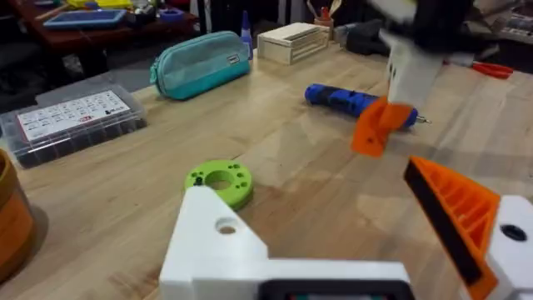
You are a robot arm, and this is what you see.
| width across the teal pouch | 4.0 inches |
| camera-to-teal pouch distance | 24.8 inches |
